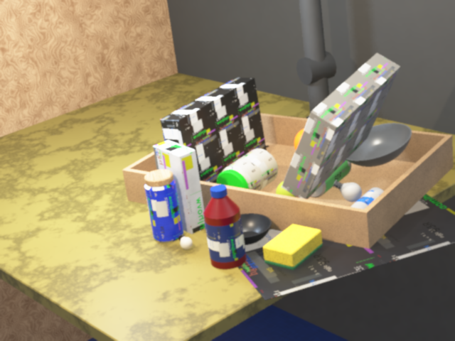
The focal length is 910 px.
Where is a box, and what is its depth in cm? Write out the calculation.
Pixel: (184, 182)
Edge pixels: (173, 142), (188, 232)
Size in the image = sqrt((188 - 173)**2 + (232 - 142)**2) = 91 px
True size ~ 18.4 cm
Distance = focal length * true size / size in the image = 910 * 18.4 / 91 = 184.0 cm
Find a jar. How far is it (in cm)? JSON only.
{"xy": [250, 171], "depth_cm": 191.5}
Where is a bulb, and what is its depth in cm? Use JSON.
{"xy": [349, 190], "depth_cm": 178.0}
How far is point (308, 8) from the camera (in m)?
2.14
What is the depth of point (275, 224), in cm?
180.2
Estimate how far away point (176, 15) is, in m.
2.82
